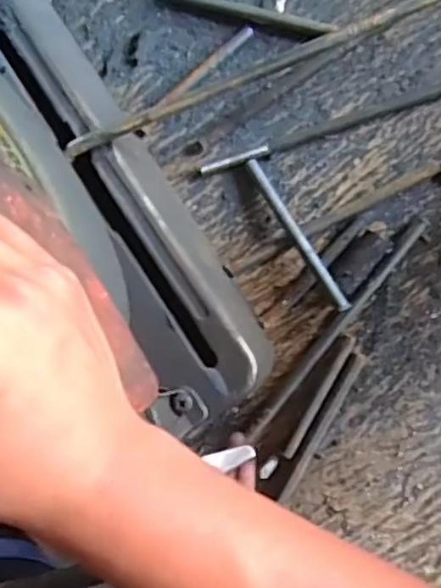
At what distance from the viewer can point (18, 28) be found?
0.53 metres

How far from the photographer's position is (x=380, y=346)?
1.796 ft

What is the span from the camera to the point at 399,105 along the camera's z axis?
1.752 ft

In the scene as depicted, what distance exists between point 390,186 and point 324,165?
0.196 feet

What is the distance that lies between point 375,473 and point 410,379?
87mm

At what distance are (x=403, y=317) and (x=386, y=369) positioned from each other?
47 mm

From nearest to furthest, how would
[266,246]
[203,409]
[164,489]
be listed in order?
[164,489], [203,409], [266,246]

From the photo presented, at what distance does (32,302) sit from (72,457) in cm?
5.4

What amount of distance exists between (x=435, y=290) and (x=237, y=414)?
0.20 m

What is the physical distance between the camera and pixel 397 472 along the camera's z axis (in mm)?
552

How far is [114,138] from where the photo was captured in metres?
0.52

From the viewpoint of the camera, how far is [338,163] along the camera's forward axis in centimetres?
54.8

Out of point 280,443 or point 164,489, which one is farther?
point 280,443

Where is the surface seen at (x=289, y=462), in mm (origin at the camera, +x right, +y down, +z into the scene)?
(60, 145, 560)

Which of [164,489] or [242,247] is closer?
[164,489]

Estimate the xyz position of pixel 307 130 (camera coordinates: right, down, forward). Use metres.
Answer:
(0.076, -0.142, 0.550)

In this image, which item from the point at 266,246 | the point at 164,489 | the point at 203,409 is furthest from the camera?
the point at 266,246

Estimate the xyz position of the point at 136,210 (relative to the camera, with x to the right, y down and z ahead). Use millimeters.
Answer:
(-67, -67, 518)

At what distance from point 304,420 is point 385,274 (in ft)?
0.47

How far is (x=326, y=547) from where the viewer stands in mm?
221

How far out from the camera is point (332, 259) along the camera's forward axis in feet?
1.76

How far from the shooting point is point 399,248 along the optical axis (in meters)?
0.53

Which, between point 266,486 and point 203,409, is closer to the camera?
point 203,409
